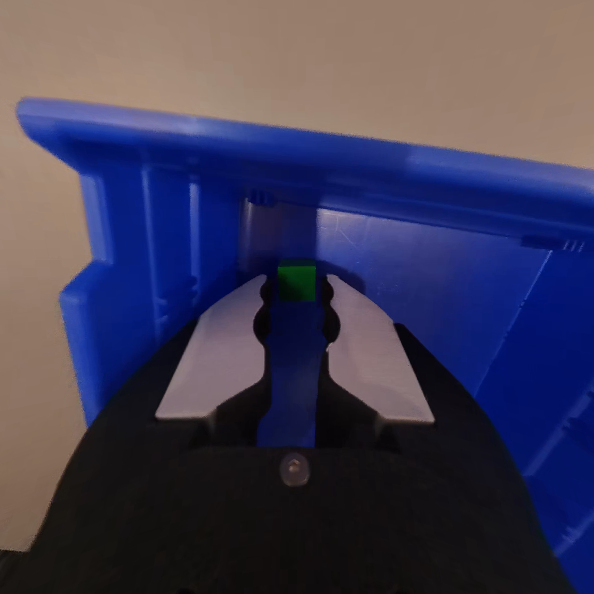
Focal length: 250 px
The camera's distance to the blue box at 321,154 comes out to 0.04m.
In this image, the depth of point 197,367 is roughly 0.07m.
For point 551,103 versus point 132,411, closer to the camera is point 132,411.
